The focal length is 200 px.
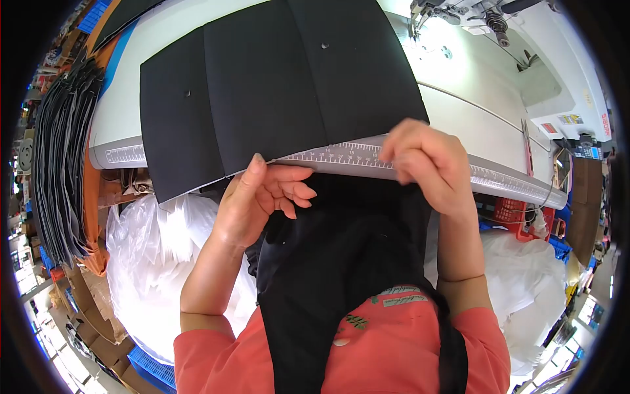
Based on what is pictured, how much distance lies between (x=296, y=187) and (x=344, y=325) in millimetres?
166

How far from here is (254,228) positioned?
0.777 feet

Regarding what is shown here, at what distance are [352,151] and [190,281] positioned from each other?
11.53 inches

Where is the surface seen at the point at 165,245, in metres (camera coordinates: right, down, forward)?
(-0.447, 0.122, 0.464)

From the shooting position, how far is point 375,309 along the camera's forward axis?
211 millimetres

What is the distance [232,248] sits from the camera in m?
0.223

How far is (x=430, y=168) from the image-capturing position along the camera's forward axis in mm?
140

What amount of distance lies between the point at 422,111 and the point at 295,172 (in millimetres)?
161

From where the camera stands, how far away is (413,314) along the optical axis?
7.52 inches

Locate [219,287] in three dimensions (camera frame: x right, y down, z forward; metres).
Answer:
(-0.137, 0.118, 0.244)

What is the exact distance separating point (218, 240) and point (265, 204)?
2.94 inches

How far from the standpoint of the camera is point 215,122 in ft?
0.617

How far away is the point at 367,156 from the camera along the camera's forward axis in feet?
0.684

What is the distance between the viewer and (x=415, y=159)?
5.35 inches

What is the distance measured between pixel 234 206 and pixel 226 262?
86 mm

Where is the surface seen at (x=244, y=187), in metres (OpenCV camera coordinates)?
(-0.068, -0.016, 0.184)

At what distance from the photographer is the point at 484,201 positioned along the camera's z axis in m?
0.831

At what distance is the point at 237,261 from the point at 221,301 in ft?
0.280
